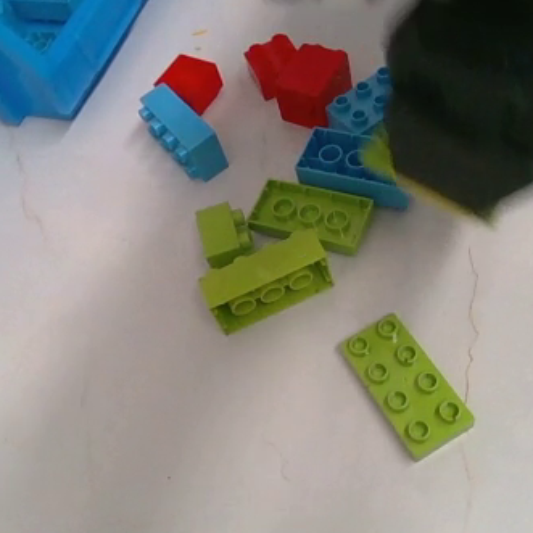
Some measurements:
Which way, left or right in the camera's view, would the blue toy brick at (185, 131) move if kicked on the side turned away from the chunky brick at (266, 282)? Right
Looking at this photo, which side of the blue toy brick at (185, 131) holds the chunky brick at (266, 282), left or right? Right
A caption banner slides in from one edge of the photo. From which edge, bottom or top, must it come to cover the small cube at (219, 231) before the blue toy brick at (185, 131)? Bottom
